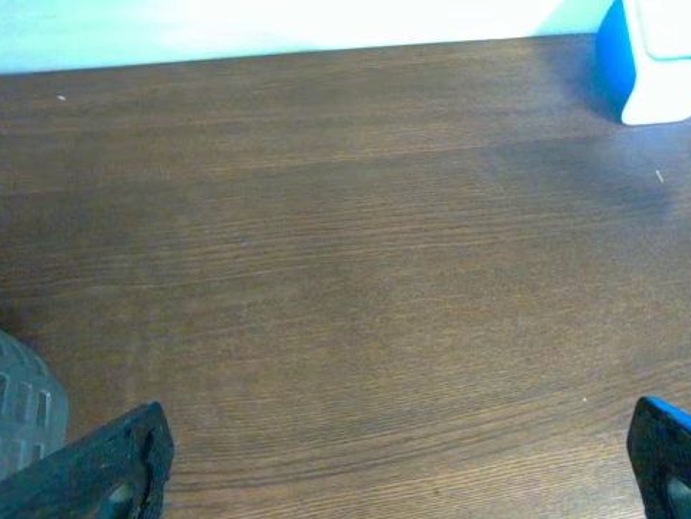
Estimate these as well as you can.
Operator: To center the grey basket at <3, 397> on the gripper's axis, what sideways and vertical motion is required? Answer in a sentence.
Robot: To line the gripper up with the grey basket at <3, 397> in its own frame, it should move 223 mm to the left and 110 mm down.
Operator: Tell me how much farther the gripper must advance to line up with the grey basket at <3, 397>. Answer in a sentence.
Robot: Along where the gripper points, the separation between its tips and the grey basket at <3, 397> is 127 mm.
